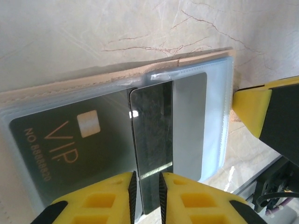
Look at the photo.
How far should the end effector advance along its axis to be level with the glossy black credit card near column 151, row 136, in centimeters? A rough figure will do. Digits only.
2
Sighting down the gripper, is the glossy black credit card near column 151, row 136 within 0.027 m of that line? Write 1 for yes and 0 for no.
1
